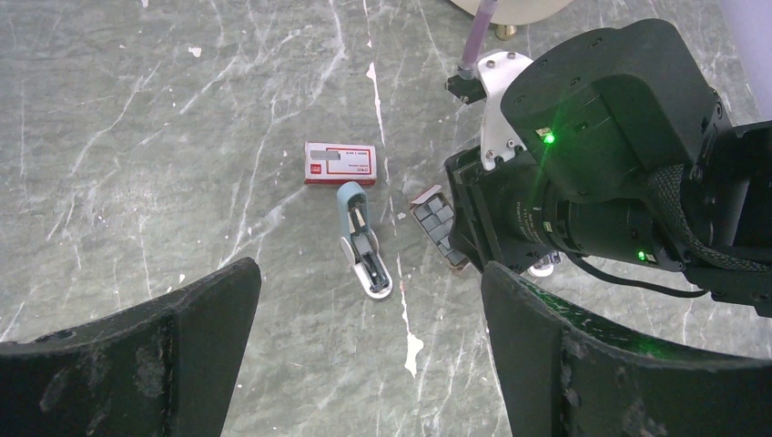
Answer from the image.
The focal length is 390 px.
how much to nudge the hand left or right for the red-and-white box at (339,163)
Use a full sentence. The TCP must translate sideways to align with the red-and-white box at (339,163), by 4.0 cm left.
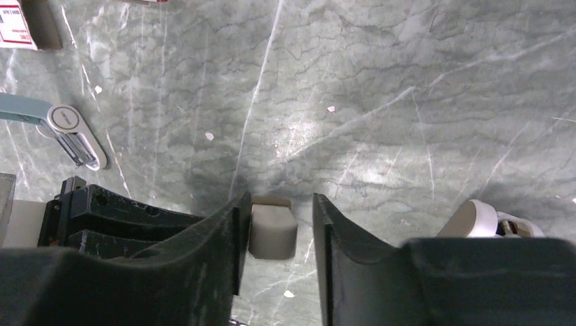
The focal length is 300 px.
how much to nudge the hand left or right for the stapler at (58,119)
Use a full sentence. The TCP must translate sideways to align with the stapler at (58,119), by 20.0 cm left.
